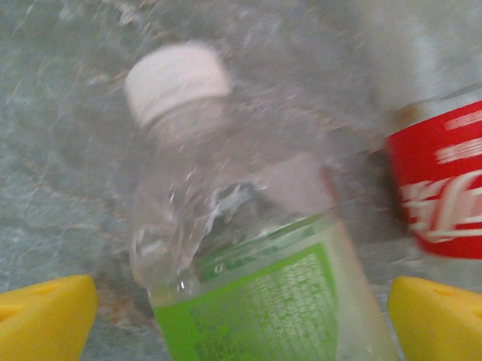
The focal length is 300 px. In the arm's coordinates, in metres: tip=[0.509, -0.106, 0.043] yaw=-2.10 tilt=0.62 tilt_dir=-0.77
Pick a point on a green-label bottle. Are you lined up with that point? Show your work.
Green-label bottle: at (248, 286)
Spot straight below the gripper: (241, 290)
Gap right in the image ≈ -0.003 m
Gap up in the image ≈ 0.007 m
Image right, in the arm's axes = (cos(yaw), sin(yaw)) = (cos(-2.10), sin(-2.10)) = (-0.505, -0.863)
Image up, in the arm's axes = (-sin(yaw), cos(yaw)) = (0.863, -0.505)
Move = gap right · image right + gap up · image up = -0.003 · (-0.505, -0.863) + 0.007 · (0.863, -0.505) = (0.008, -0.001) m
Goal = tip + move = (0.509, -0.106) + (0.008, -0.001) = (0.517, -0.107) m
Length of the move = √(0.008² + (-0.001)²) = 0.008 m
Lined up (within 0.02 m)? 0.008 < 0.02, so yes
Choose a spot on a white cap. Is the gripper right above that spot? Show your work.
White cap: at (178, 78)
Spot straight below the gripper: (241, 290)
Gap right in the image ≈ -0.020 m
Gap up in the image ≈ 0.061 m
Image right, in the arm's axes = (cos(yaw), sin(yaw)) = (cos(-2.10), sin(-2.10)) = (-0.505, -0.863)
Image up, in the arm's axes = (-sin(yaw), cos(yaw)) = (0.863, -0.505)
Move = gap right · image right + gap up · image up = -0.020 · (-0.505, -0.863) + 0.061 · (0.863, -0.505) = (0.063, -0.014) m
Goal = tip + move = (0.509, -0.106) + (0.063, -0.014) = (0.572, -0.120) m
Length of the move = √(0.063² + (-0.014)²) = 0.065 m
Lined up (within 0.02 m)? 0.065 ≥ 0.02, so no
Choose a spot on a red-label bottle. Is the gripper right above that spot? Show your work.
Red-label bottle: at (445, 180)
Spot straight below the gripper: (241, 290)
Gap right in the image ≈ 0.050 m
Gap up in the image ≈ 0.032 m
Image right, in the arm's axes = (cos(yaw), sin(yaw)) = (cos(-2.10), sin(-2.10)) = (-0.505, -0.863)
Image up, in the arm's axes = (-sin(yaw), cos(yaw)) = (0.863, -0.505)
Move = gap right · image right + gap up · image up = 0.050 · (-0.505, -0.863) + 0.032 · (0.863, -0.505) = (0.002, -0.059) m
Goal = tip + move = (0.509, -0.106) + (0.002, -0.059) = (0.511, -0.165) m
Length of the move = √(0.002² + (-0.059)²) = 0.059 m
Lined up (within 0.02 m)? 0.059 ≥ 0.02, so no
